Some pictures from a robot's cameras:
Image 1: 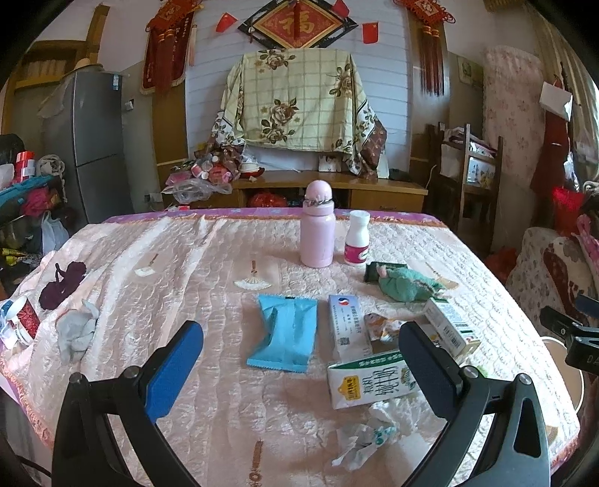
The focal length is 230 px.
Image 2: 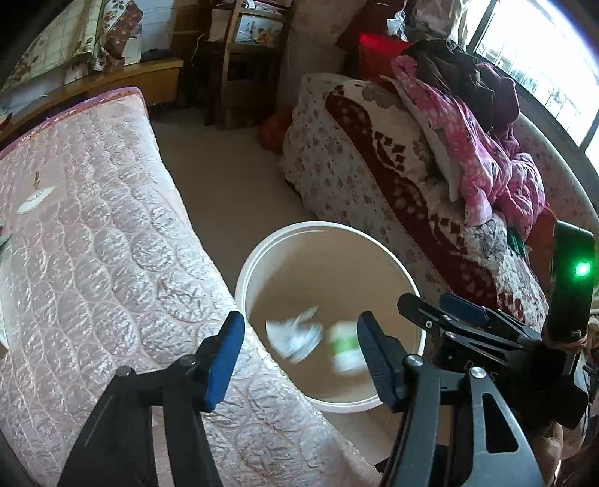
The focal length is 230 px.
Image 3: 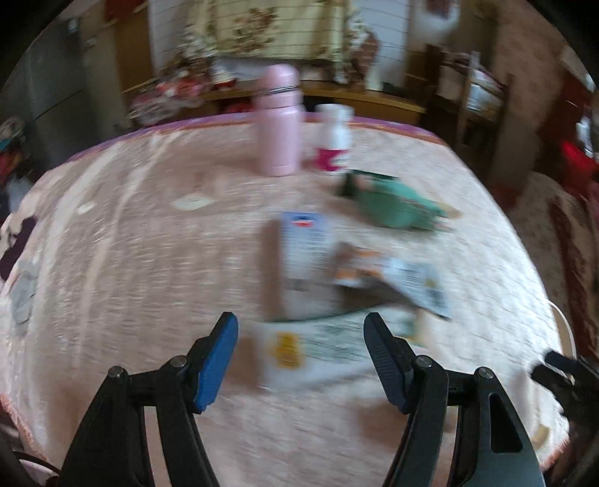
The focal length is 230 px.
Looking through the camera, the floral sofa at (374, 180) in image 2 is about 54.4 centimeters away.
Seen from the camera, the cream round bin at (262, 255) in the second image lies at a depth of 28.8 centimeters.
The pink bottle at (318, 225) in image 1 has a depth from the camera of 41.4 centimeters.
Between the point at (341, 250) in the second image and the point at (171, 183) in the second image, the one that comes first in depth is the point at (171, 183) in the second image.
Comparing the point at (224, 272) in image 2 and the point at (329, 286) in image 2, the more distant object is the point at (224, 272) in image 2.
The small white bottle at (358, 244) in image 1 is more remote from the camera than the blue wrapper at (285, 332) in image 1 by 15.5 centimeters.
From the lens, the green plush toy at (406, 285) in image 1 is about 34.1 centimeters away.
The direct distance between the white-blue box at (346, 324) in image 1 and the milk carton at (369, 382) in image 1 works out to 11.1 centimeters.
